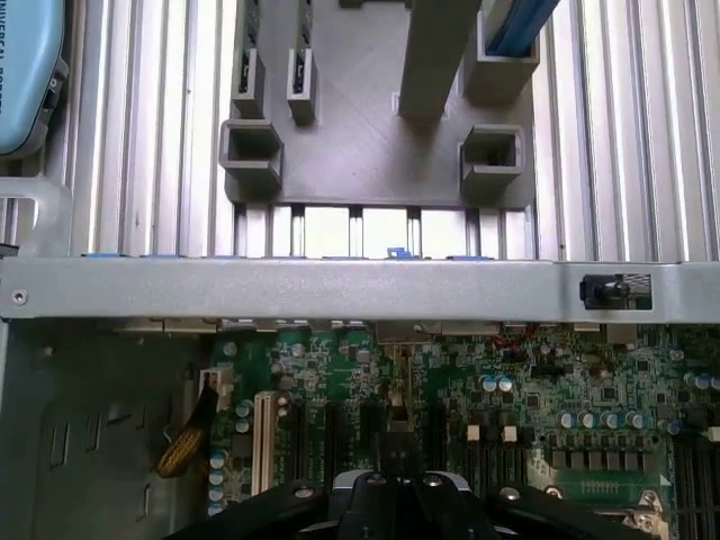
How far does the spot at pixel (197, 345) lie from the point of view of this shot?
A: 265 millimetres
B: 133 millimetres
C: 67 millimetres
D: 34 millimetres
A: 265 millimetres
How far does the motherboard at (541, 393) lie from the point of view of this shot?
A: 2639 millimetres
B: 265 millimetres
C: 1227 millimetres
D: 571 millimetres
B: 265 millimetres
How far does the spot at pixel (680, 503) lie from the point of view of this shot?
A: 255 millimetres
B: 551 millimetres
A: 255 millimetres
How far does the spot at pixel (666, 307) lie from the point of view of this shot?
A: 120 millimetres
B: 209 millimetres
A: 120 millimetres
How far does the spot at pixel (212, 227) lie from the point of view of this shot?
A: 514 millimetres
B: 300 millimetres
B: 300 millimetres
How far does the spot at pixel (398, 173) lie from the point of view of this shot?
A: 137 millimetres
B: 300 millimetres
B: 300 millimetres
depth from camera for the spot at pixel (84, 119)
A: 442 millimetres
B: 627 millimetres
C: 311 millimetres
C: 311 millimetres
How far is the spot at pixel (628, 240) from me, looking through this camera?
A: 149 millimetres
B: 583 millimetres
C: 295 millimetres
C: 295 millimetres
